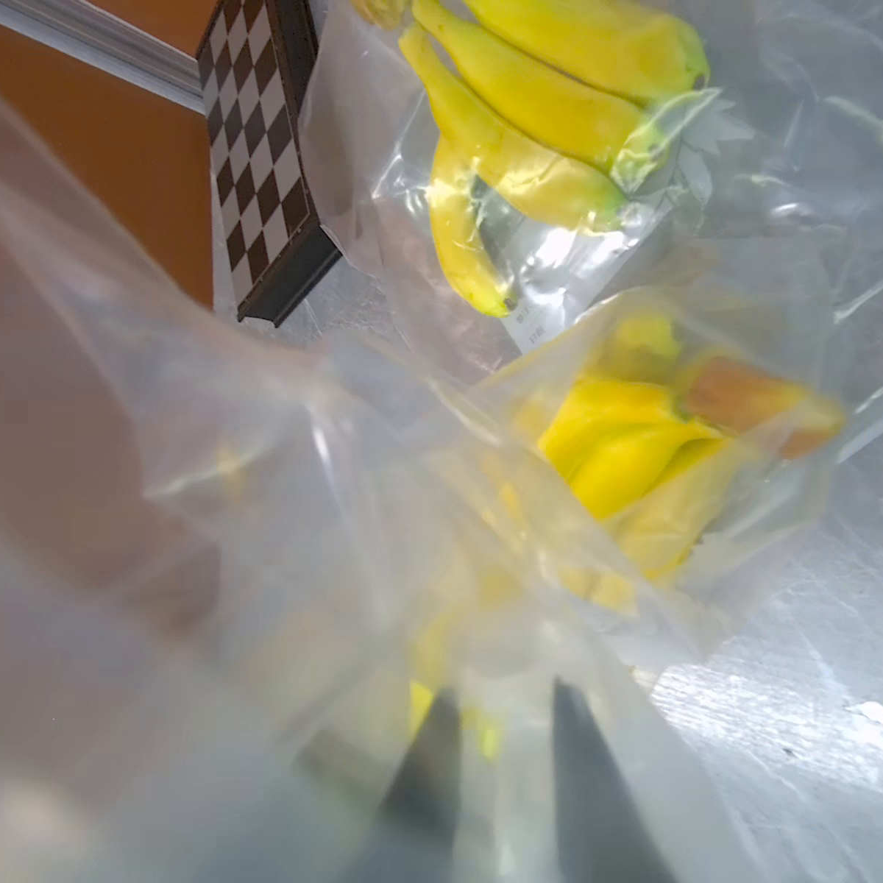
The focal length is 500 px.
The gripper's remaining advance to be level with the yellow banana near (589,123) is 216 millimetres.
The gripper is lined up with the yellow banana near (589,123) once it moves 37 millimetres right and 105 millimetres up.
